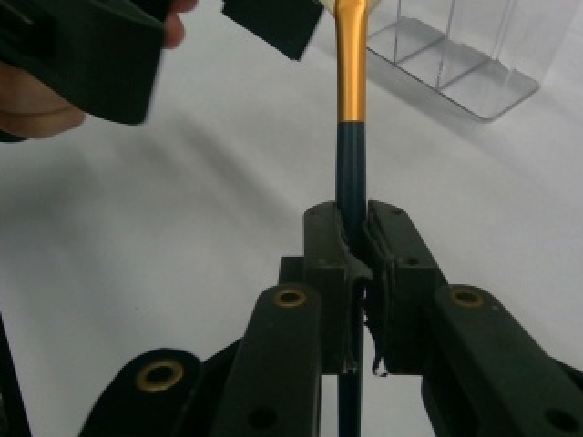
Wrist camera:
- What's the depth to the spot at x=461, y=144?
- 9.4 inches
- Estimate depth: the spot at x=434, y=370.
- 2.8 inches
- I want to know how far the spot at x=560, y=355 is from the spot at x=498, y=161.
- 4.5 inches
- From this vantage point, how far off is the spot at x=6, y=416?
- 10.6 inches
